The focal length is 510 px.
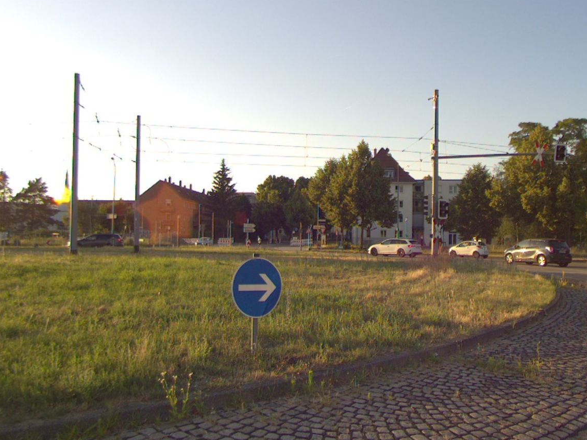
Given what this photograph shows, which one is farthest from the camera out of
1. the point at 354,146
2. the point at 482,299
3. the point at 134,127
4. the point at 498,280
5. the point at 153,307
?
the point at 354,146

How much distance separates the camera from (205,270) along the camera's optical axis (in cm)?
1229

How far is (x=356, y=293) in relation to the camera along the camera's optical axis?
9525 millimetres

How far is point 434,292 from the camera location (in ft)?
33.7

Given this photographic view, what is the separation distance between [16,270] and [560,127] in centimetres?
5069

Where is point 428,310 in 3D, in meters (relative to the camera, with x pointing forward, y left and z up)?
(7.25, -1.96, -1.27)

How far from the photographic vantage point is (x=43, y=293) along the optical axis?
28.3 ft

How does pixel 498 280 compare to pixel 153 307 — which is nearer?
pixel 153 307

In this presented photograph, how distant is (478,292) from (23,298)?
827 cm

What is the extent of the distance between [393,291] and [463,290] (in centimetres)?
178

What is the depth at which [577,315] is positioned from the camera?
8.29 m

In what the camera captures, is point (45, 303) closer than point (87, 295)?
Yes

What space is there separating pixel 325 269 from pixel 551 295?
22.0 feet

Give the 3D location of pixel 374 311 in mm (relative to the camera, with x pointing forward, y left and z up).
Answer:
(7401, -1202, -1293)

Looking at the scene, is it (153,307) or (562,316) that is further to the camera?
(562,316)

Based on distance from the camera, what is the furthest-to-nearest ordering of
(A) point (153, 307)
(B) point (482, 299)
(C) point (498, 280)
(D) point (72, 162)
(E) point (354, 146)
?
(E) point (354, 146)
(D) point (72, 162)
(C) point (498, 280)
(B) point (482, 299)
(A) point (153, 307)

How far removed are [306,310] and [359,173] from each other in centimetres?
5038

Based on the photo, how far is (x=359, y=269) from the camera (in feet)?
51.2

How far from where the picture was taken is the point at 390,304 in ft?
27.3

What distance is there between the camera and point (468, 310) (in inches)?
311

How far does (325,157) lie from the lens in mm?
70004

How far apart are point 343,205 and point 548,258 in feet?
102

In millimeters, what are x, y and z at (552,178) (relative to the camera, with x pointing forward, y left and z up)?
(43335, -22581, 3476)
